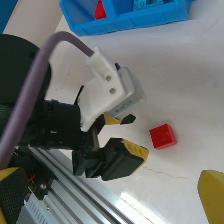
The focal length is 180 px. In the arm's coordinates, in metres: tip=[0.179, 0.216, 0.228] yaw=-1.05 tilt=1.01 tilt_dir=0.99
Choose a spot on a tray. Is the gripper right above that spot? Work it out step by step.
Tray: pixel (124, 24)
Going straight down, the gripper lands at: (200, 184)
Offset right in the picture ≈ -0.089 m
Offset up in the picture ≈ 0.321 m
Picture right, in the arm's axes = (cos(yaw), sin(yaw)) = (cos(-1.05), sin(-1.05)) = (0.498, -0.867)
Picture up, in the arm's axes = (-sin(yaw), cos(yaw)) = (0.867, 0.498)
Move = offset right * picture right + offset up * picture up = -0.089 * (0.498, -0.867) + 0.321 * (0.867, 0.498) = (0.234, 0.237) m
New position = tip + move = (0.179, 0.216) + (0.234, 0.237) = (0.413, 0.453) m
Distance to move = sqrt(0.234^2 + 0.237^2) = 0.333 m
Lined up (within 0.02 m)? 0.333 >= 0.02, so no
